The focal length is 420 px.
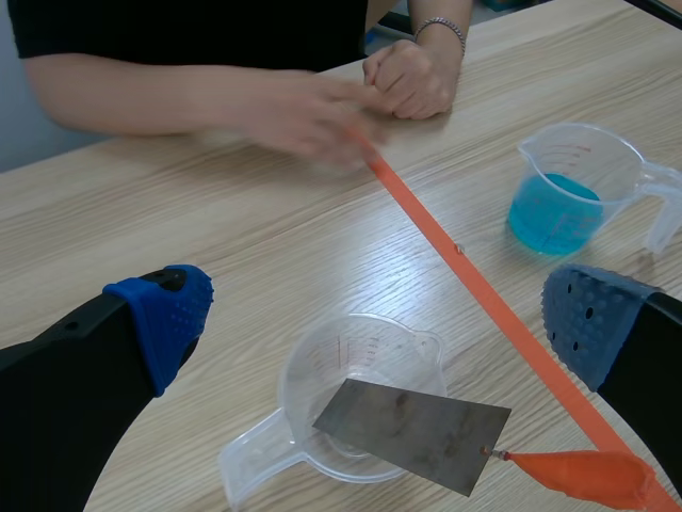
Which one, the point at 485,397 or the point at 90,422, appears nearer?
the point at 90,422

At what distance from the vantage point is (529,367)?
328 mm

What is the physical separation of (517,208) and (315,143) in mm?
203

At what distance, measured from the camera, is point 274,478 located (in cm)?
28.4

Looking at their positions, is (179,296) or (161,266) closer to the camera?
(179,296)

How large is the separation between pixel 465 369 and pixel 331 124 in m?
0.265

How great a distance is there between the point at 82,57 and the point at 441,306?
17.14 inches

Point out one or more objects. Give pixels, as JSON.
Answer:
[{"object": "clear cup", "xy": [306, 371]}, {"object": "thin metal plate", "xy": [410, 432]}]

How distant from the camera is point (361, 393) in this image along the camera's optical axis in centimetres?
28.3

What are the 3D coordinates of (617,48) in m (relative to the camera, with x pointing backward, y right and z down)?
(-0.573, 0.377, -0.299)

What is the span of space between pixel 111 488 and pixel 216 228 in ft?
0.736

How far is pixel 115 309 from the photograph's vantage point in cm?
7.9

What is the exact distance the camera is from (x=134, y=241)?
393 mm

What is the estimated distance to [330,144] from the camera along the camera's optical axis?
42.8 cm

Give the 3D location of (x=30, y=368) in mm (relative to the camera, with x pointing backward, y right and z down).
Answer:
(-62, -47, 15)

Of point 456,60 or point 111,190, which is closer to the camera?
point 111,190

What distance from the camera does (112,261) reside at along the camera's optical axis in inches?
15.00

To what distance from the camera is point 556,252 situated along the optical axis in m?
0.372
